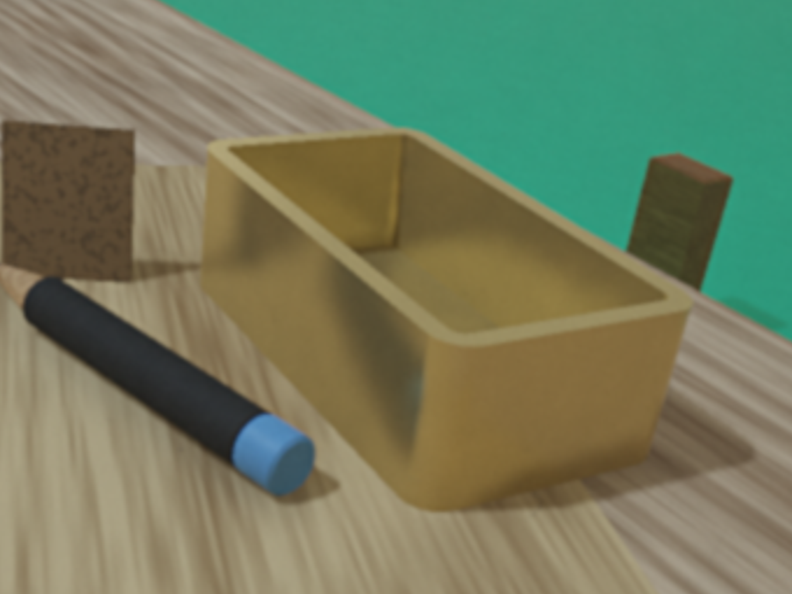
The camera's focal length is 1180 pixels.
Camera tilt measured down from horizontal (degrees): 25
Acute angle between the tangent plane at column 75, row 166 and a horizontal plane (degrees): 76
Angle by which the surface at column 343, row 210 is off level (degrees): 90
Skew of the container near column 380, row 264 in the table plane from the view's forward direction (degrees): 35
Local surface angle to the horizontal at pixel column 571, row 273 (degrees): 90
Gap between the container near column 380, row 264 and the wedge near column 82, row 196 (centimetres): 2.4
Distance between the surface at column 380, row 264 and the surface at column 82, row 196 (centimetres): 10.7
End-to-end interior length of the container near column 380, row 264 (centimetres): 13.8
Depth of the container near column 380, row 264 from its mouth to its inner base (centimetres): 4.3
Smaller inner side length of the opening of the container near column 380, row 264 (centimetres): 7.1
